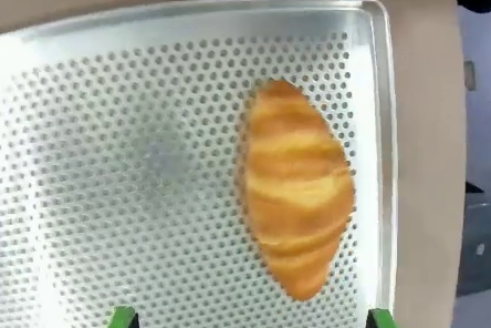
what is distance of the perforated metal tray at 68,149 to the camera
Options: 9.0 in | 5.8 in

9.0 in

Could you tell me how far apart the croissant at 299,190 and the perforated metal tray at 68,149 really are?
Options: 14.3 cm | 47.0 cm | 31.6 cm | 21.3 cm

14.3 cm

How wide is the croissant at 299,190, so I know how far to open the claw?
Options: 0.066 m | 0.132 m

0.066 m

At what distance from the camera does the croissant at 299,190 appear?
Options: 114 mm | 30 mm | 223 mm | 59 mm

223 mm

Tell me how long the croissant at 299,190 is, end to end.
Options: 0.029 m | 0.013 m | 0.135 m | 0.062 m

0.135 m

